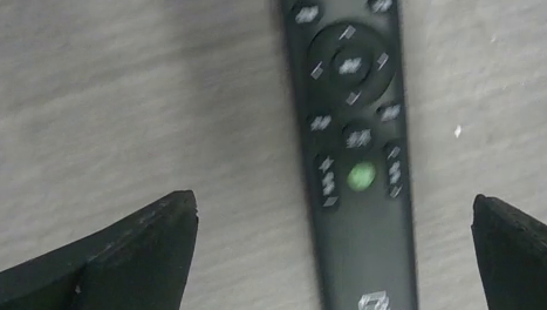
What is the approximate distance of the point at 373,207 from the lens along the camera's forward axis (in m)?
0.182

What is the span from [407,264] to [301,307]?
48mm

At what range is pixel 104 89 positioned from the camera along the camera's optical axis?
0.176 metres

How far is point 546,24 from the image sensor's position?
176 mm

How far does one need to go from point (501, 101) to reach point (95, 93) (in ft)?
0.481

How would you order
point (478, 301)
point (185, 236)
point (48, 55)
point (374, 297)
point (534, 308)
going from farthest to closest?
point (478, 301)
point (374, 297)
point (48, 55)
point (185, 236)
point (534, 308)

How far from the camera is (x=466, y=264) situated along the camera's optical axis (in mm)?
210

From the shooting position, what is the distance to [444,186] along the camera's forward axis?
19.6cm

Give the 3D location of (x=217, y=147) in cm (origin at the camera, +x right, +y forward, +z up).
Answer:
(-1.9, 18.5, 0.3)

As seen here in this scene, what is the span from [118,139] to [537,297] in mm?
140

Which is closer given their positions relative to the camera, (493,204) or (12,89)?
(493,204)

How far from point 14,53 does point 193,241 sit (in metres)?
0.083

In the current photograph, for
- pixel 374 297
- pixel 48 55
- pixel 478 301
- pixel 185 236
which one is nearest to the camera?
pixel 185 236

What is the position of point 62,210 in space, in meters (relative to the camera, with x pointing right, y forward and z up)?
(-0.073, 0.190, -0.020)

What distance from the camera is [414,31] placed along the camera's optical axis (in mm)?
174

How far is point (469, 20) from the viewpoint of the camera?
0.571 ft

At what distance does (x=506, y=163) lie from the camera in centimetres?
19.4

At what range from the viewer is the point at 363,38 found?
161 mm

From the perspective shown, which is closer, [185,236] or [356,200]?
[185,236]

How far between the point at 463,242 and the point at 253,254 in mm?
87

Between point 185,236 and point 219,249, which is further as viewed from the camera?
point 219,249

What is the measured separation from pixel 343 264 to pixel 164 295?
0.080 metres

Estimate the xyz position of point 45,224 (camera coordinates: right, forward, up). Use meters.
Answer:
(-0.080, 0.191, -0.025)
